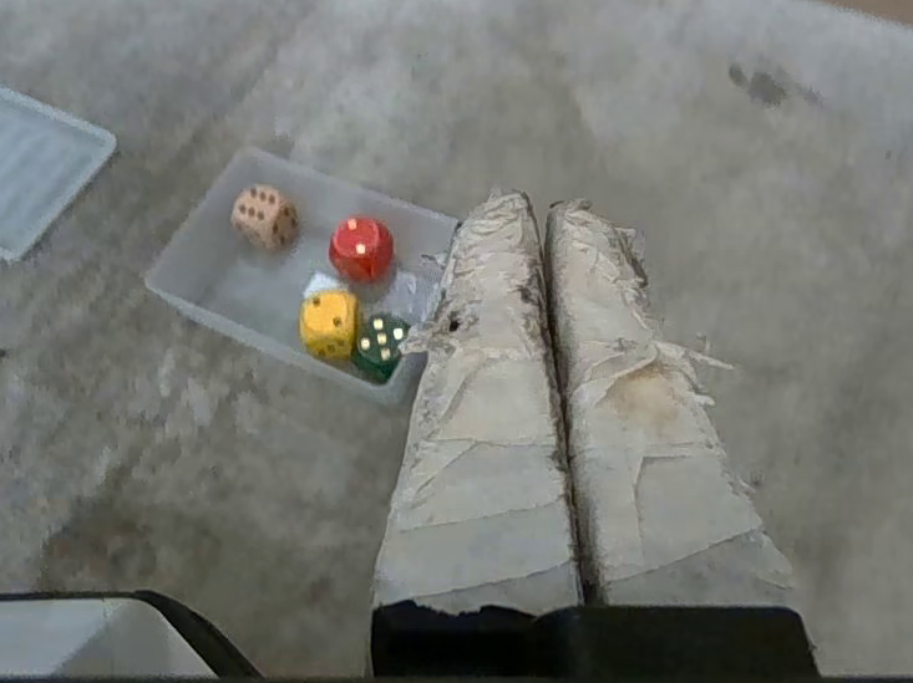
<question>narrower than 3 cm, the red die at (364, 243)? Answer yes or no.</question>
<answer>No.</answer>
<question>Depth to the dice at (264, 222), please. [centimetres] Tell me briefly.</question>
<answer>The dice at (264, 222) appears at a camera distance of 80.8 cm.</answer>
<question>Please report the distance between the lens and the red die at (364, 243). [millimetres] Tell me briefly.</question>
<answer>The z-distance from the camera to the red die at (364, 243) is 780 mm.</answer>
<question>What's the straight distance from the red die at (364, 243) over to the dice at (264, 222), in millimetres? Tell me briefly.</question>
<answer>distance from the red die at (364, 243) to the dice at (264, 222) is roughly 110 mm</answer>
